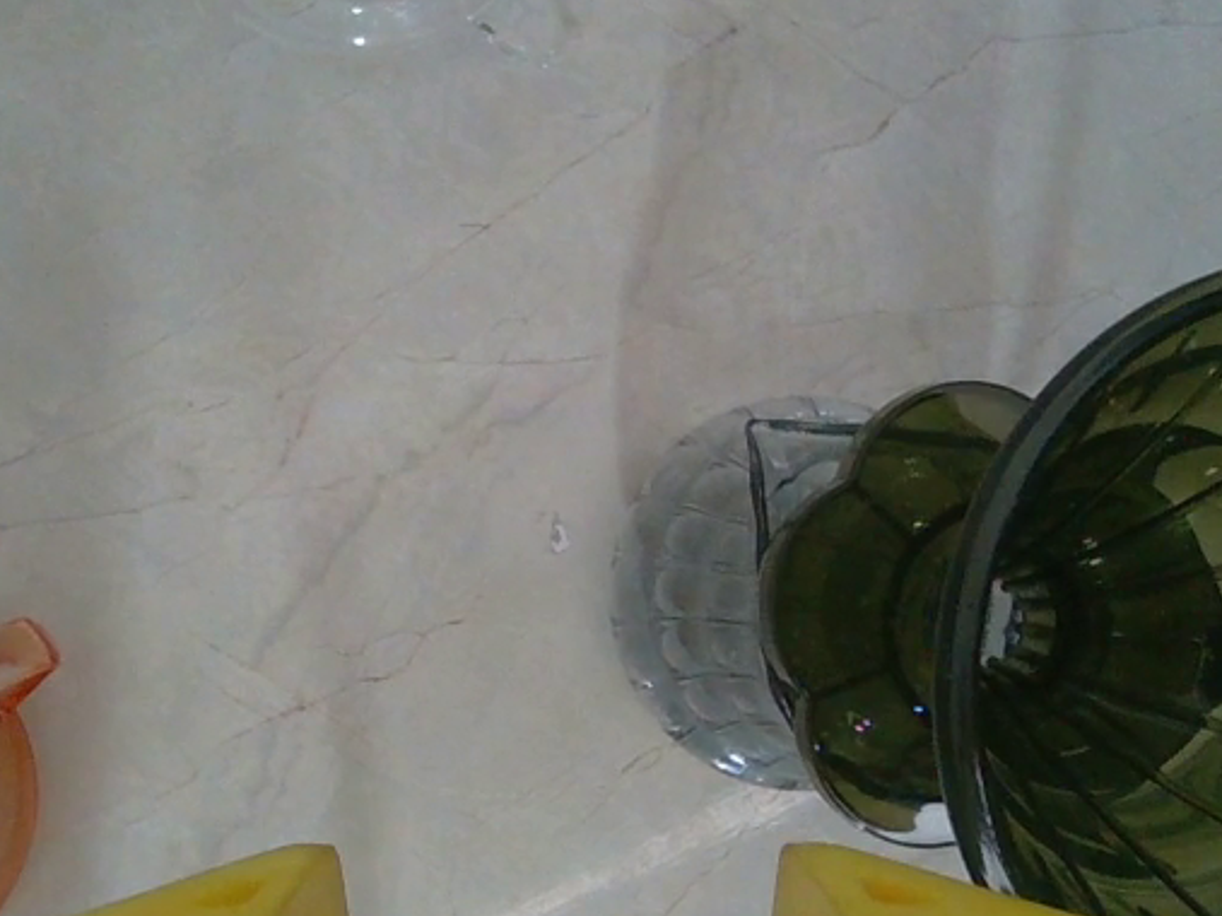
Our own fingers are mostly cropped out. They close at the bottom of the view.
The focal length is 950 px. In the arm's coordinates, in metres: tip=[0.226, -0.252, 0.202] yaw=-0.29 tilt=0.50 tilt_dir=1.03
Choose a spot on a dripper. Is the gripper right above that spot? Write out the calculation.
Dripper: at (1170, 680)
Going straight down, the gripper lands at: (469, 676)
Offset right in the picture ≈ 0.117 m
Offset up in the picture ≈ 0.011 m
Picture right, in the arm's axes = (cos(yaw), sin(yaw)) = (cos(-0.29), sin(-0.29)) = (0.958, -0.286)
Picture up, in the arm's axes = (-sin(yaw), cos(yaw)) = (0.286, 0.958)
Move = offset right · picture right + offset up · picture up = 0.117 · (0.958, -0.286) + 0.011 · (0.286, 0.958) = (0.115, -0.023) m
Target = tip + move = (0.226, -0.252) + (0.115, -0.023) = (0.341, -0.275) m
Length of the move = √(0.115² + (-0.023)²) = 0.117 m
Lined up (within 0.02 m)? 0.117 ≥ 0.02, so no
